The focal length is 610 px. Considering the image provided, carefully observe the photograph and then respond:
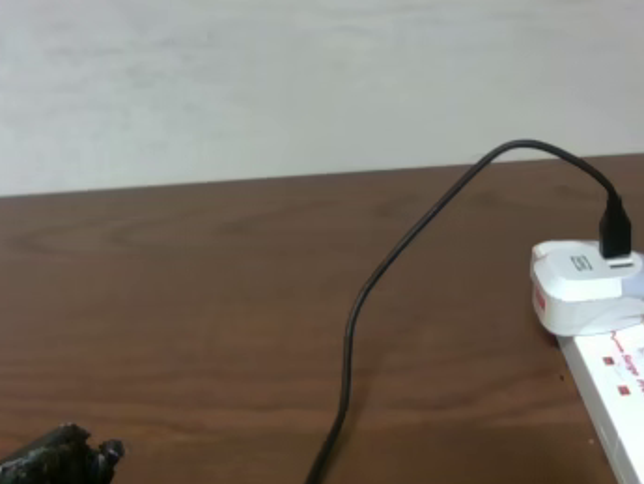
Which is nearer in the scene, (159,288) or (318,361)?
(318,361)

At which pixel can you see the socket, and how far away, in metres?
[637, 412], 0.278 metres

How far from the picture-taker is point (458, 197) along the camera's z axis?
1.811 feet

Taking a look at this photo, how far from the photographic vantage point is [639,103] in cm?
57.0

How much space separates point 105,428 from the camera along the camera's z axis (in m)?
0.354

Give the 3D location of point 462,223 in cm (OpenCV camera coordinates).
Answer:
(12.1, -1.6, 50.9)

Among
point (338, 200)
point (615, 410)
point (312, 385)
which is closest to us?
point (615, 410)

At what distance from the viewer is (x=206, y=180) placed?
652 millimetres

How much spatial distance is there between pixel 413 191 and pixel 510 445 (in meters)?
0.315

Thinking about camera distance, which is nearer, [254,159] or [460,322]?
[460,322]

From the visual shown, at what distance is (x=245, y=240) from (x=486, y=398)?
27.1 centimetres

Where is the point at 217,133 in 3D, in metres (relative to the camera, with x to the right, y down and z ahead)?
(-0.103, -0.109, 0.624)

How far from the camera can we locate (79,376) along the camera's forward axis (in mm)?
398

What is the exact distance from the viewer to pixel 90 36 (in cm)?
58.8

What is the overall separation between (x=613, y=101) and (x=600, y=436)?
394mm

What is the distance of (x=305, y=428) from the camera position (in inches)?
13.09

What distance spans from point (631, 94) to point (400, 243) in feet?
0.997

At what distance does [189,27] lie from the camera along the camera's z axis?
0.576 metres
